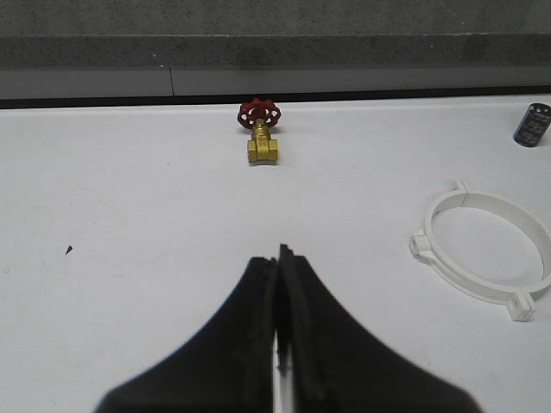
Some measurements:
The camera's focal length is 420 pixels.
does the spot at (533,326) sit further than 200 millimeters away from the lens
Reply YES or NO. YES
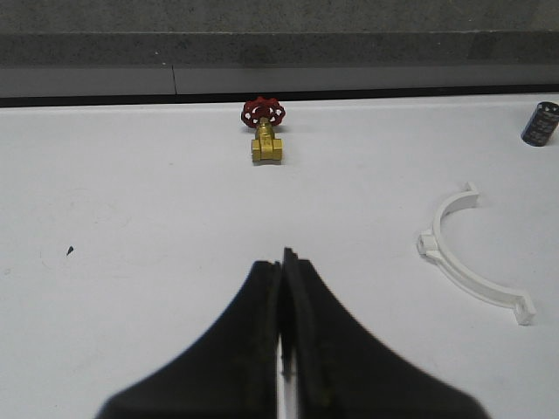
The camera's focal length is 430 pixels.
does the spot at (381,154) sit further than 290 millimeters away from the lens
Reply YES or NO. YES
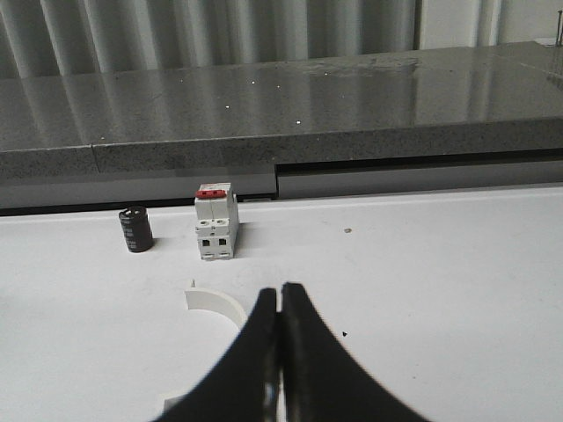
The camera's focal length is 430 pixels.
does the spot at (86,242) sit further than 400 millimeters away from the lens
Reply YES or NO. YES
